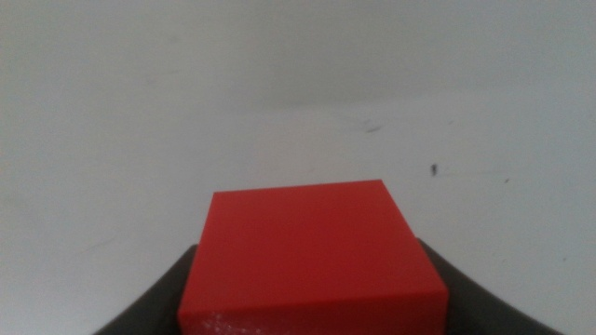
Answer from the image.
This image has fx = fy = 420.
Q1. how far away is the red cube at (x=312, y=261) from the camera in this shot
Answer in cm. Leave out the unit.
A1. 9.1

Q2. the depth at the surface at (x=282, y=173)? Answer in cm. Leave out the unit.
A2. 19.1

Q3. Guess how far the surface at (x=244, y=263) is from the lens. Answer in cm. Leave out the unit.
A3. 9.3

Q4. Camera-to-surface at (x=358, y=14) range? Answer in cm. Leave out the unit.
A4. 17.8

